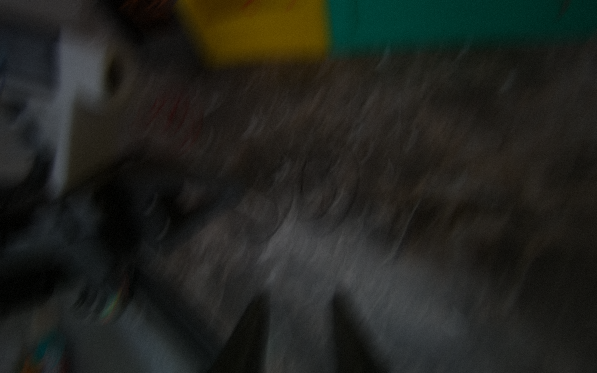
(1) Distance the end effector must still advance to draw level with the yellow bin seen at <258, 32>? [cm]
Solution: 12.6
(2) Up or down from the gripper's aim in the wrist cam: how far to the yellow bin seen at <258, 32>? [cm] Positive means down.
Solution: -11.3
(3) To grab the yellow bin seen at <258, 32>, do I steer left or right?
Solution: left
